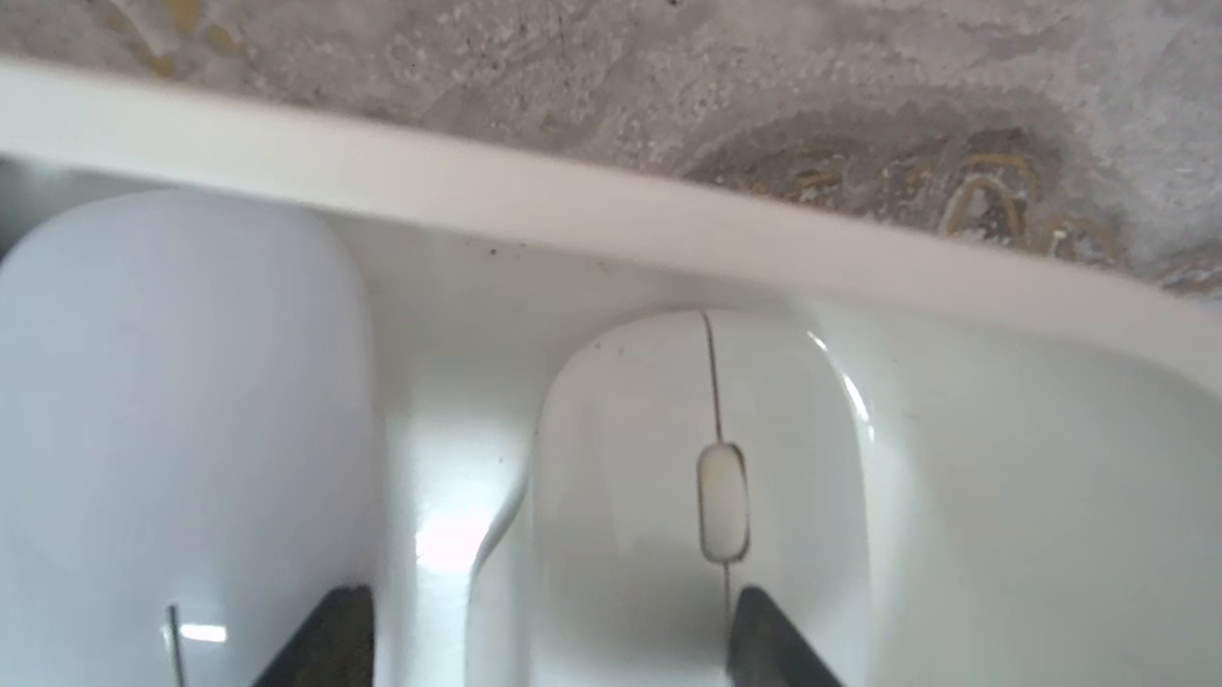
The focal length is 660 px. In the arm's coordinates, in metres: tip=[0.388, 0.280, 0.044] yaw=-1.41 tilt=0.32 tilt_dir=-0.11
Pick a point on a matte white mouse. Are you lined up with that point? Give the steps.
Matte white mouse: pixel (175, 399)
Spot straight below the gripper: (557, 622)
Gap right in the picture ≈ -0.051 m
Gap up in the picture ≈ 0.032 m
Picture right, in the arm's axes = (cos(yaw), sin(yaw)) = (cos(-1.41), sin(-1.41)) = (0.160, -0.987)
Picture up, in the arm's axes = (-sin(yaw), cos(yaw)) = (0.987, 0.160)
Move = gap right × picture right + gap up × picture up = -0.051 × (0.160, -0.987) + 0.032 × (0.987, 0.160) = (0.023, 0.055) m
New position = tip + move = (0.388, 0.280) + (0.023, 0.055) = (0.411, 0.335) m
Distance to move = √(0.023² + 0.055²) = 0.060 m
Lined up (within 0.02 m)? 0.060 ≥ 0.02, so no
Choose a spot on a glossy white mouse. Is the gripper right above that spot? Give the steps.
Glossy white mouse: pixel (616, 461)
Spot straight below the gripper: (557, 622)
Gap right in the picture ≈ 0.008 m
Gap up in the picture ≈ 0.021 m
Picture right, in the arm's axes = (cos(yaw), sin(yaw)) = (cos(-1.41), sin(-1.41)) = (0.160, -0.987)
Picture up, in the arm's axes = (-sin(yaw), cos(yaw)) = (0.987, 0.160)
Move = gap right × picture right + gap up × picture up = 0.008 × (0.160, -0.987) + 0.021 × (0.987, 0.160) = (0.022, -0.005) m
New position = tip + move = (0.388, 0.280) + (0.022, -0.005) = (0.410, 0.275) m
Distance to move = √(0.022² + (-0.005)²) = 0.023 m
Lined up (within 0.02 m)? 0.023 ≥ 0.02, so no
